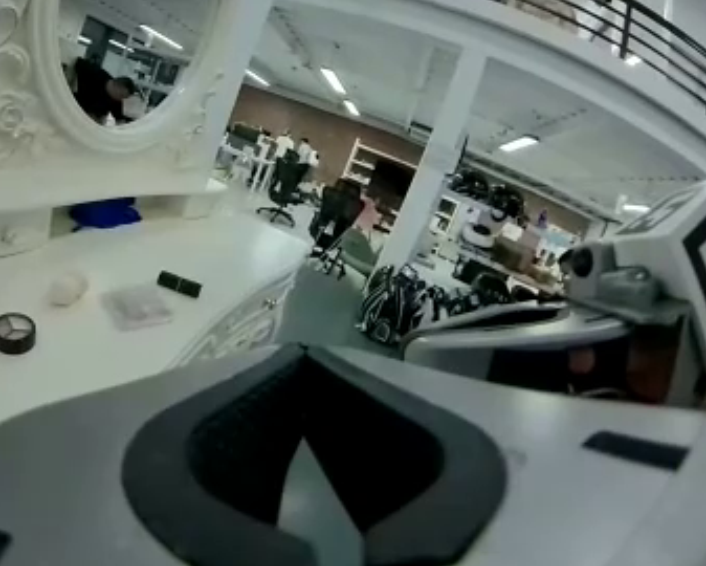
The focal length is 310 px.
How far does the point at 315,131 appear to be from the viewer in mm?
4814

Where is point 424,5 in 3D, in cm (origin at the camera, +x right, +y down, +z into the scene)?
(74.7, -235.1, 209.0)

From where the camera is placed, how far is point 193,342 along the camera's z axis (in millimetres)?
419

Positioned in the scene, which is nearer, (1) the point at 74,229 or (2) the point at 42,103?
(2) the point at 42,103

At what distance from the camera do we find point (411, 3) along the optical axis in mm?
2096

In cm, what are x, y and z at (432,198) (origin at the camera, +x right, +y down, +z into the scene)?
(70.0, -70.2, 266.4)

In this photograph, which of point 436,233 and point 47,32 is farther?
point 436,233

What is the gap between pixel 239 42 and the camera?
72.6 cm

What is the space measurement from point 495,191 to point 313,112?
3452 mm

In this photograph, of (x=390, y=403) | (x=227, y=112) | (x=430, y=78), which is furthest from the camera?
(x=430, y=78)

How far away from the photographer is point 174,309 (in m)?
0.447

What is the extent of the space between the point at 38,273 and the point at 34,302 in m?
0.070

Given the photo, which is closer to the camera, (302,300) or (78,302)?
(78,302)

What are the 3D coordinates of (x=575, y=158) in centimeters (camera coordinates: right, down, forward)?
(324.8, -155.5, 394.3)

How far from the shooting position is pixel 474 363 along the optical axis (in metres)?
0.146

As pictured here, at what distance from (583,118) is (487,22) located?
5.570ft

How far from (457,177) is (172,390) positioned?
9.881ft

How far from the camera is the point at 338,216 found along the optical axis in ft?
11.708

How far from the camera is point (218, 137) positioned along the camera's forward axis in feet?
2.999

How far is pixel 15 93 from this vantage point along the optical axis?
253mm

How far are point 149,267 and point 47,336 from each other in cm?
24.6

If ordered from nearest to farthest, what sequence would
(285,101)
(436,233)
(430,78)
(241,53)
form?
(241,53) < (436,233) < (430,78) < (285,101)

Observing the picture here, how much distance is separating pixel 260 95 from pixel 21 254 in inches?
217.26
